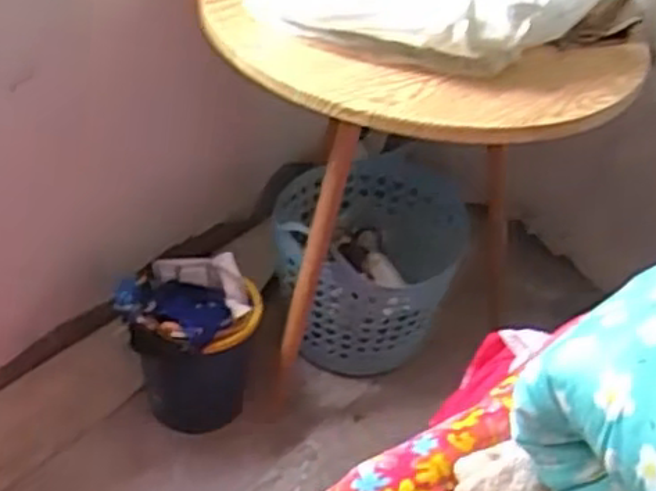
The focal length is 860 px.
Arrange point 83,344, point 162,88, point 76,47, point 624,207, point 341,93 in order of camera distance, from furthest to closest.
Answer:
point 624,207 > point 83,344 > point 162,88 > point 76,47 > point 341,93

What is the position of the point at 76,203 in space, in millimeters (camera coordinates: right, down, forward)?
(-434, -71, 1489)

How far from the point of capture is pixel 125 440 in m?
1.524

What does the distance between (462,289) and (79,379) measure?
87.0cm

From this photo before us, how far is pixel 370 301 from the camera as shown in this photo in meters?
1.501

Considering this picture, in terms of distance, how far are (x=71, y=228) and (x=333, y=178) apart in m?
0.507

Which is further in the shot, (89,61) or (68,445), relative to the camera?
(68,445)

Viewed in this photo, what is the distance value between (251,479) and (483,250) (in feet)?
2.472

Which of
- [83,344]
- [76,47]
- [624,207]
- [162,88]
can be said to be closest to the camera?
[76,47]

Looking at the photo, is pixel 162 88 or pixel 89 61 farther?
pixel 162 88

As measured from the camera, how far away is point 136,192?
1552 mm

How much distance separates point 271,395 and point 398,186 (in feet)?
1.576

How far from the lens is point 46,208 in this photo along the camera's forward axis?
4.796 feet

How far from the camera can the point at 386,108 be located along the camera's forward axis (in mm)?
1089

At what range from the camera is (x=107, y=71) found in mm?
1326

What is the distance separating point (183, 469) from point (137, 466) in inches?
3.23

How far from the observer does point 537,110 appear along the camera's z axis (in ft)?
3.682

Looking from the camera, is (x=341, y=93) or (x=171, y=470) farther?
(x=171, y=470)

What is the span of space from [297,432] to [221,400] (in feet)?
0.514

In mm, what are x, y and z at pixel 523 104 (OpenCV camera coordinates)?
(250, -178, 1130)

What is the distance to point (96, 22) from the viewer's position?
124.6 cm

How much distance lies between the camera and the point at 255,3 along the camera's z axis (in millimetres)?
1193

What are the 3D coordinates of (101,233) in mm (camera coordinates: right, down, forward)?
(-412, -20, 1563)
